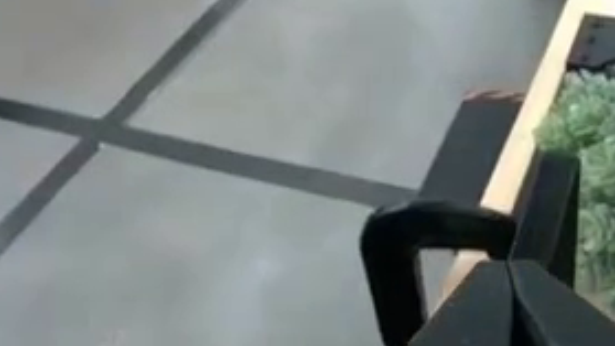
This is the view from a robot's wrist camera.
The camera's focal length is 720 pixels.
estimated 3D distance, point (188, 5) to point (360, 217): 107 cm.
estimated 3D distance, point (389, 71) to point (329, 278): 65 cm.
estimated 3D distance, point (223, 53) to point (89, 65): 39 cm.
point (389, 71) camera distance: 185 cm.
